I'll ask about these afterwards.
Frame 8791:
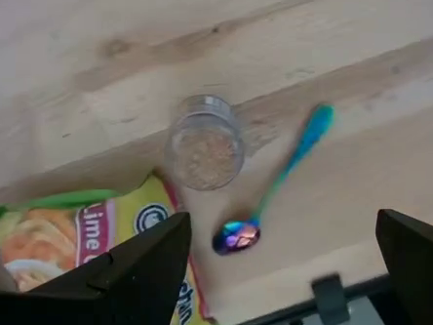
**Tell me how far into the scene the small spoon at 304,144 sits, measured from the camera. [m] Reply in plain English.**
The depth of the small spoon at 304,144 is 0.210 meters.

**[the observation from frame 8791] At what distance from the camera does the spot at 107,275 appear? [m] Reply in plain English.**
The depth of the spot at 107,275 is 0.066 meters.

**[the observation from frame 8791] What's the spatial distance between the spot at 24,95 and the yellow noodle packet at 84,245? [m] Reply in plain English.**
Straight-line distance, the spot at 24,95 to the yellow noodle packet at 84,245: 0.096 meters.

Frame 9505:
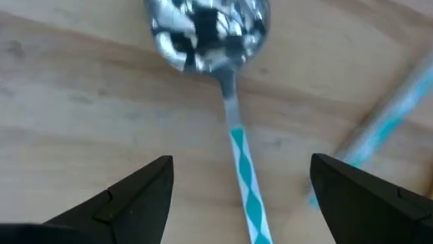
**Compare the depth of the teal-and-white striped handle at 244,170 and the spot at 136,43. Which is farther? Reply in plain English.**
Of the pair the teal-and-white striped handle at 244,170 and the spot at 136,43, the one farther out is the teal-and-white striped handle at 244,170.

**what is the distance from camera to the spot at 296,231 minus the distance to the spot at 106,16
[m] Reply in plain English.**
The range offset of the spot at 296,231 beyond the spot at 106,16 is 0.076 meters.

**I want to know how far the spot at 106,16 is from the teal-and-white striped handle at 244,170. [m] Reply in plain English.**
The straight-line distance between the spot at 106,16 and the teal-and-white striped handle at 244,170 is 0.096 meters.

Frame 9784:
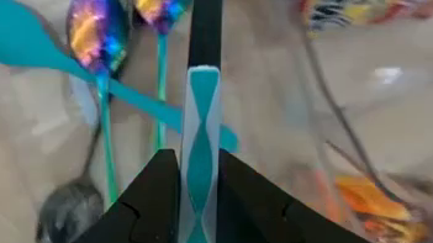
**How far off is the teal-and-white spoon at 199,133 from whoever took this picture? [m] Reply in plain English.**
In this image, the depth of the teal-and-white spoon at 199,133 is roughly 0.092 meters.

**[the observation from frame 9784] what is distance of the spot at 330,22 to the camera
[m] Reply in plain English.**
The spot at 330,22 appears at a camera distance of 0.223 meters.

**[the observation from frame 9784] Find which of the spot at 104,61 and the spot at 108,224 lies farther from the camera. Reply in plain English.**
Ranking the spot at 104,61 and the spot at 108,224 by depth, the farther comes out as the spot at 104,61.

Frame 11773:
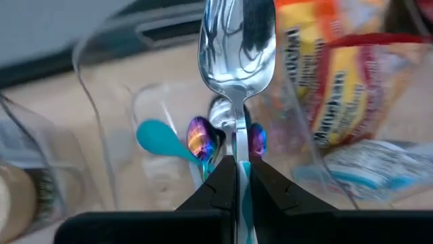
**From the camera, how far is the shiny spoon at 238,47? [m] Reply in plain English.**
Looking through the camera, the shiny spoon at 238,47 is about 0.110 meters away.

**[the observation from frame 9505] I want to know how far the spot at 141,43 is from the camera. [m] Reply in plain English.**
The depth at the spot at 141,43 is 0.108 meters.

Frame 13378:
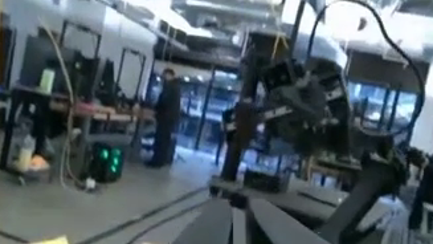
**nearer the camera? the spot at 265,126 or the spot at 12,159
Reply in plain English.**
Between the spot at 12,159 and the spot at 265,126, the nearer to the camera turns out to be the spot at 265,126.

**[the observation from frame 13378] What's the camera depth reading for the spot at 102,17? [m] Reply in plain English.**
The spot at 102,17 lies at roughly 5.564 meters from the camera.

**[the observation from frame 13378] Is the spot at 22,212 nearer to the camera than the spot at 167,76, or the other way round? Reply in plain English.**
Checking the spot at 167,76 against the spot at 22,212, the one with less depth is the spot at 22,212.

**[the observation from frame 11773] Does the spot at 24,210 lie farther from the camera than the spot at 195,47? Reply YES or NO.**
NO.

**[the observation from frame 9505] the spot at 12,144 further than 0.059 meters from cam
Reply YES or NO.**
YES.

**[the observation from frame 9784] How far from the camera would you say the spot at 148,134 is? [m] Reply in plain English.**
The camera sees the spot at 148,134 at a depth of 0.244 meters.

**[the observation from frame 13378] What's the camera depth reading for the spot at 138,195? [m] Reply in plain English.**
The z-distance from the camera to the spot at 138,195 is 4.767 meters.

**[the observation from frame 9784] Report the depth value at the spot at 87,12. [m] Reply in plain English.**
The range from the camera to the spot at 87,12 is 0.215 meters.

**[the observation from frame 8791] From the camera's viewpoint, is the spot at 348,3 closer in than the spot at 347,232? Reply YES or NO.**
YES.

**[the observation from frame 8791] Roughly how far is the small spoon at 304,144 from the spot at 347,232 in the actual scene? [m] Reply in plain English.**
Measured in 3D, the distance from the small spoon at 304,144 to the spot at 347,232 is 0.085 meters.

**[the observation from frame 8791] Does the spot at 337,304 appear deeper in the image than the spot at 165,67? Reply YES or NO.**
YES.

